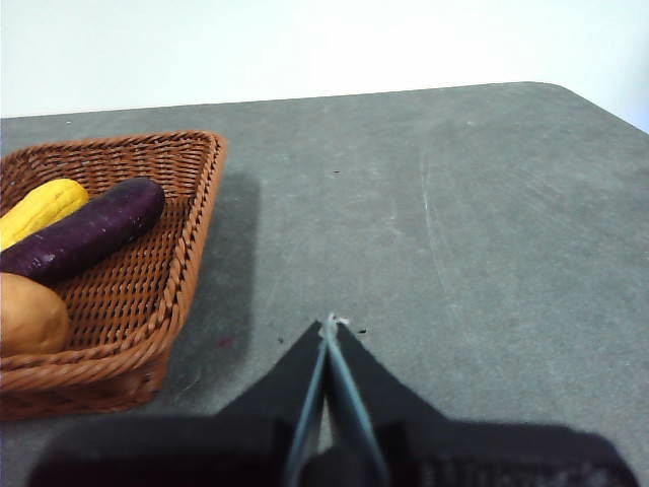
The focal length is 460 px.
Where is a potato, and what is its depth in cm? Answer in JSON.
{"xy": [34, 320], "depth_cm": 24.3}
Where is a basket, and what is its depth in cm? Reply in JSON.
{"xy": [129, 303], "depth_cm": 31.2}
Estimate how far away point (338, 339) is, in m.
0.113
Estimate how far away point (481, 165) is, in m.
0.496
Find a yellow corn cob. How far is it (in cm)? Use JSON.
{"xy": [51, 202], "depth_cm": 35.3}
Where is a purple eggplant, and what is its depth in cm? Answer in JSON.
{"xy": [114, 218], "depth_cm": 33.7}
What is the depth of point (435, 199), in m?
0.441
